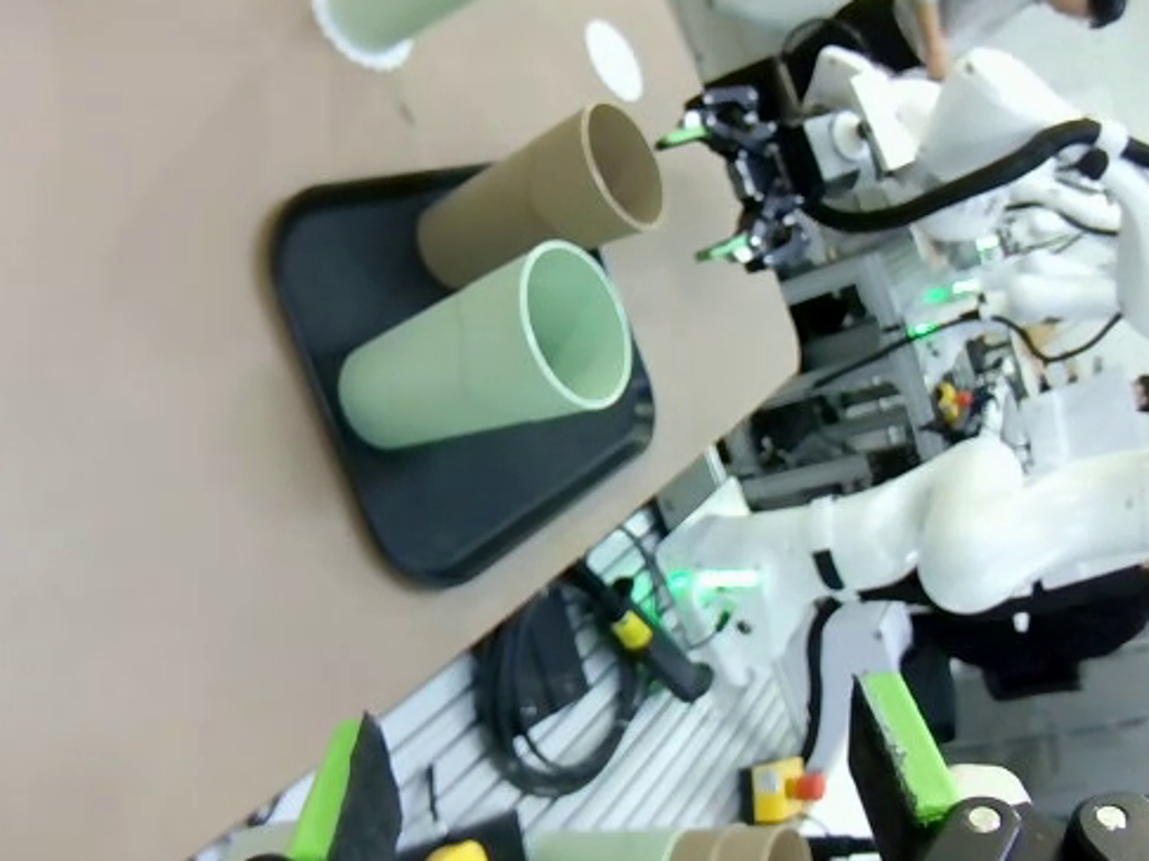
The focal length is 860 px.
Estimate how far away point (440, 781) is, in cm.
66.2
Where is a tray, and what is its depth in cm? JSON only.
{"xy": [448, 507], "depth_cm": 54.8}
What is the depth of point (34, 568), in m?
0.331
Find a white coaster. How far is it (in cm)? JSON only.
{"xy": [384, 60], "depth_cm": 59.9}
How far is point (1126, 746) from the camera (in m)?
2.937
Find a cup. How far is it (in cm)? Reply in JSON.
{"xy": [422, 389], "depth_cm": 44.7}
